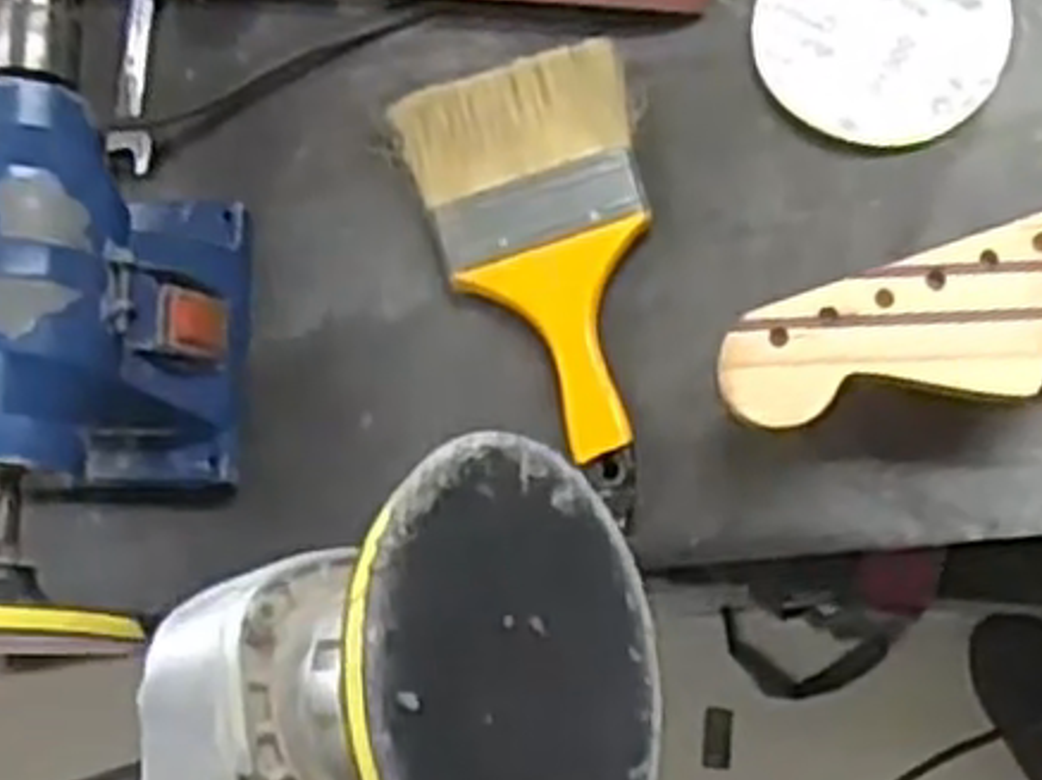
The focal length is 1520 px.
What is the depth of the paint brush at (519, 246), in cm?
71.0
